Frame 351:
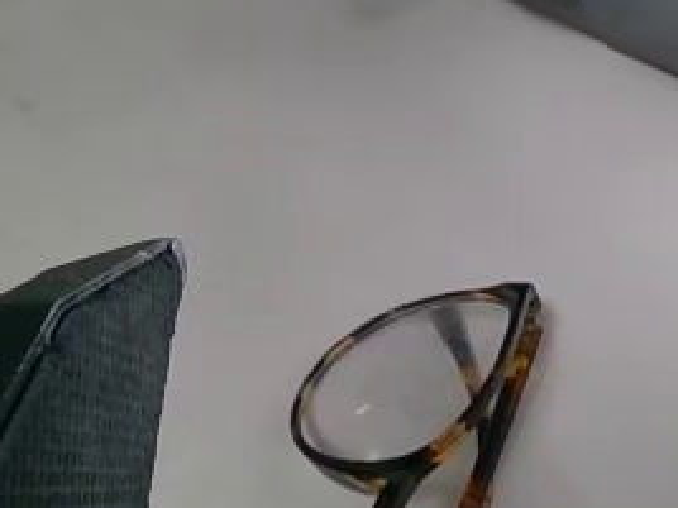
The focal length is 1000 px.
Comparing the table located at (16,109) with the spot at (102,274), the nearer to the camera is the spot at (102,274).
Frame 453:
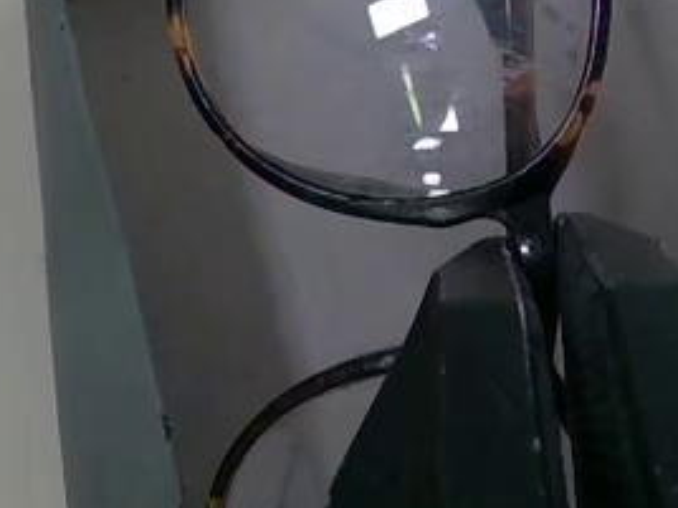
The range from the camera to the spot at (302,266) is 14.3cm.
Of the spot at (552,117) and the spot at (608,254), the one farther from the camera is the spot at (552,117).
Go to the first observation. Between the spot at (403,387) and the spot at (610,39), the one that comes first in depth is the spot at (403,387).
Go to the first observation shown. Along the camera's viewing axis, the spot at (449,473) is 20.4cm out.
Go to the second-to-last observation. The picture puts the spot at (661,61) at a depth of 28.7cm.
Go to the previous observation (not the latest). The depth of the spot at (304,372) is 22.2cm.
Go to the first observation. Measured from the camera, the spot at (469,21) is 30.7cm away.
